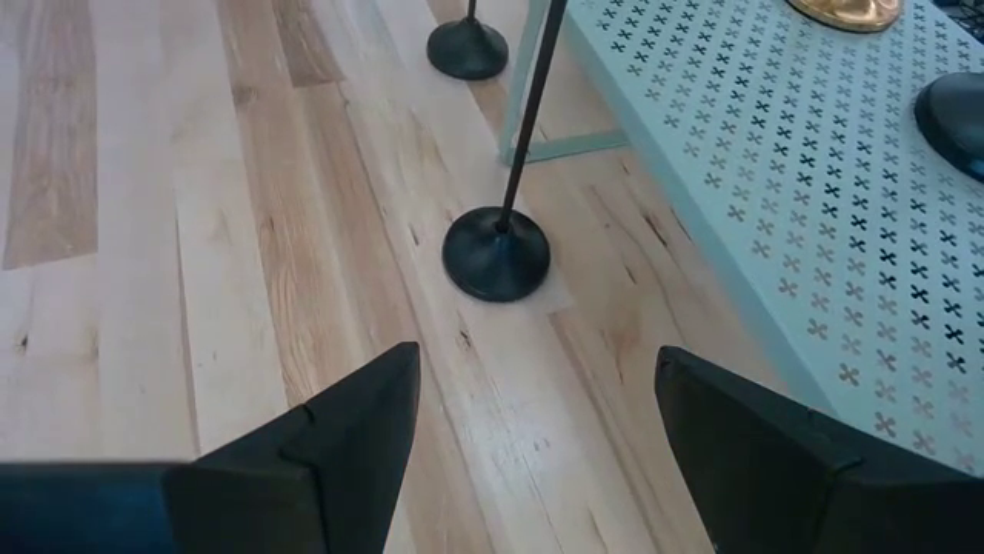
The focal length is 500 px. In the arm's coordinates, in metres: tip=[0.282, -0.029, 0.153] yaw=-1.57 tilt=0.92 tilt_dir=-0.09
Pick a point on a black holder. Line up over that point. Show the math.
Black holder: at (466, 45)
Spot straight below the gripper: (475, 489)
Gap right in the image ≈ -0.016 m
Gap up in the image ≈ 0.327 m
Image right, in the arm's axes = (cos(yaw), sin(yaw)) = (cos(-1.57), sin(-1.57)) = (0.001, -1.000)
Image up, in the arm's axes = (-sin(yaw), cos(yaw)) = (1.000, 0.001)
Move = gap right × image right + gap up × image up = -0.016 × (0.001, -1.000) + 0.327 × (1.000, 0.001) = (0.327, 0.016) m
Goal = tip + move = (0.282, -0.029) + (0.327, 0.016) = (0.609, -0.013) m
Length of the move = √(0.327² + 0.016²) = 0.327 m
Lined up before the move (within 0.02 m)? 0.327 ≥ 0.02, so no
